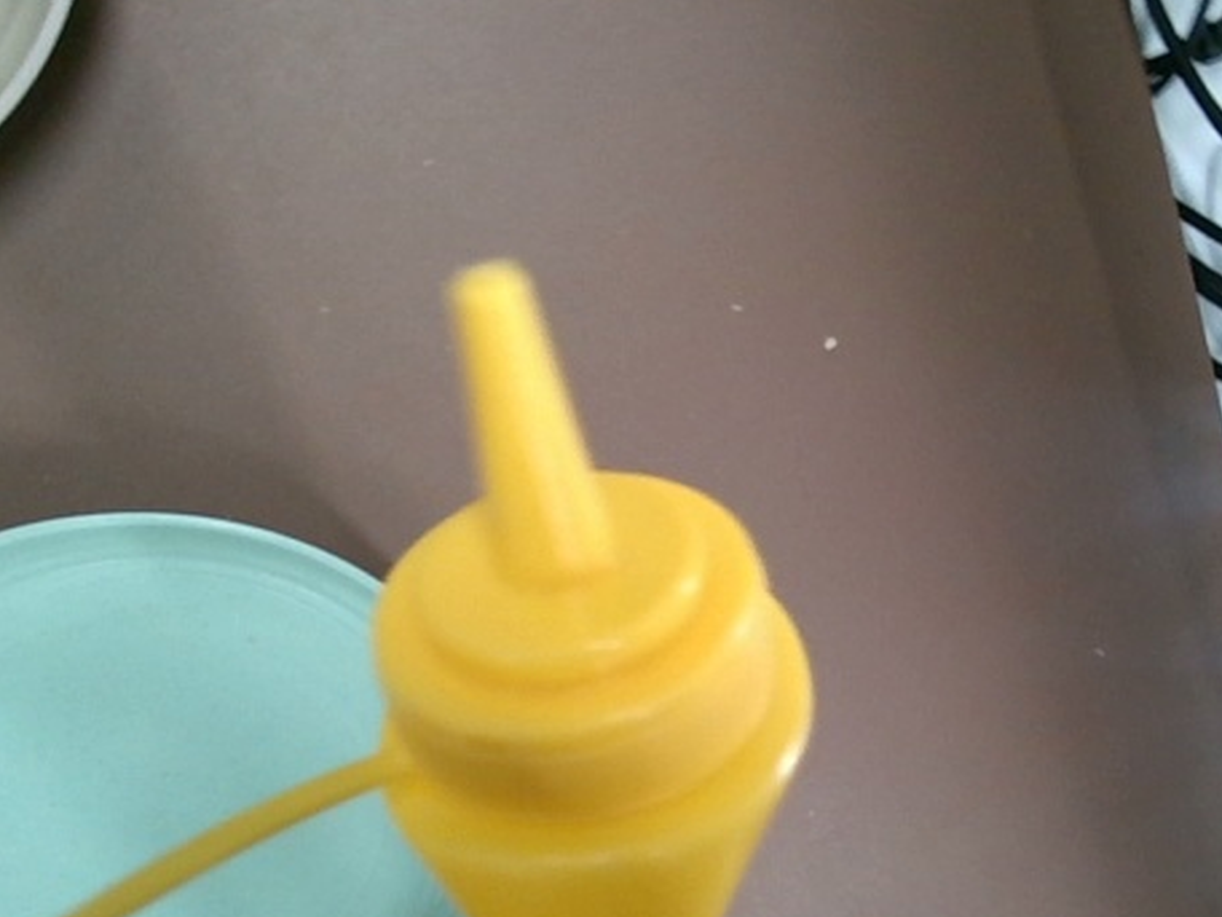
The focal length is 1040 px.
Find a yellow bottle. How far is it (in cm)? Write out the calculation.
Location: (596, 663)
Edges: (387, 693), (784, 783)
Apparent size = √((784 - 387)² + (783 - 693)²) = 407 px
Physical size ≈ 5.2 cm
Distance = focal length · physical size / apparent size = 1040 · 5.2 / 407 = 13.3 cm
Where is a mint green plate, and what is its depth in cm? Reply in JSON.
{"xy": [95, 685], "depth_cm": 28.8}
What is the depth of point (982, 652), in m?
0.404
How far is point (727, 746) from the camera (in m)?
0.125
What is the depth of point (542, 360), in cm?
31.5
